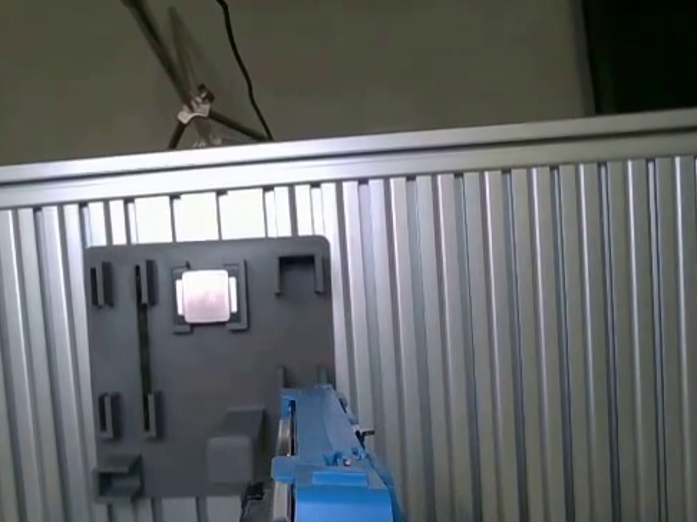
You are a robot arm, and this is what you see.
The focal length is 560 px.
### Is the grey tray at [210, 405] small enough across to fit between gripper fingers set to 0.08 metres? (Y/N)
N

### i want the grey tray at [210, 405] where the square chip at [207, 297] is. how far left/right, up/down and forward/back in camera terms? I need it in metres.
left: 0.000 metres, up: 0.090 metres and back: 0.019 metres

